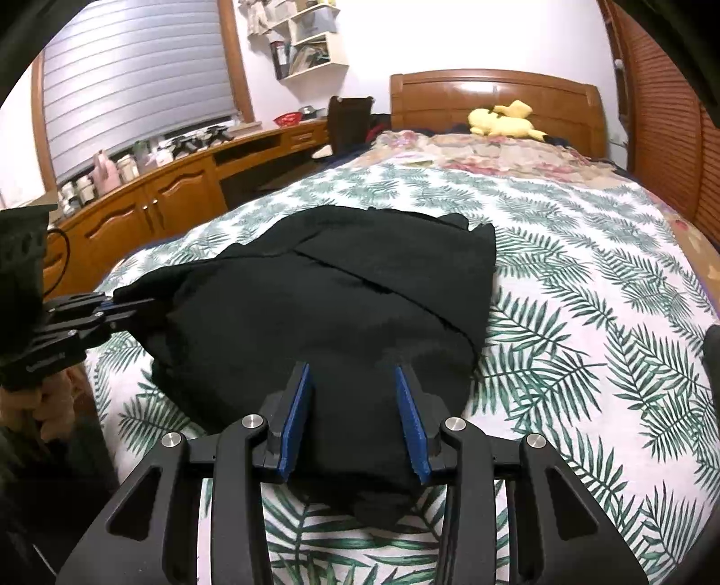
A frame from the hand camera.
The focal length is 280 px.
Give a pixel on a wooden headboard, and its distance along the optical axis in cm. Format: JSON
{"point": [495, 90], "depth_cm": 119}
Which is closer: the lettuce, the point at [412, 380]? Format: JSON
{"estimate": null}
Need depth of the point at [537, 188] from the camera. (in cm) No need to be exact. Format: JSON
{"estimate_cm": 59}
